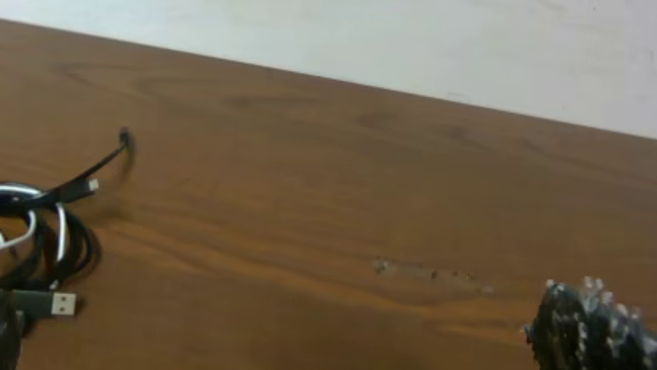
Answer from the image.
Depth of the spot at column 348, row 172 from the viewer?
Answer: Close to 0.456 m.
Which one is closer to the lens, the spot at column 83, row 292 or the spot at column 88, row 61, in this image?
Answer: The closer one is the spot at column 83, row 292.
What's the spatial distance between the spot at column 181, row 192 and the spot at column 348, row 172?
Answer: Looks like 0.147 m.
Tell me the distance from the camera to the spot at column 470, row 285.
Answer: 0.368 m from the camera.
How far are the spot at column 308, row 238 and the spot at column 88, row 61 from each other?
Answer: Somewhere around 0.355 m.
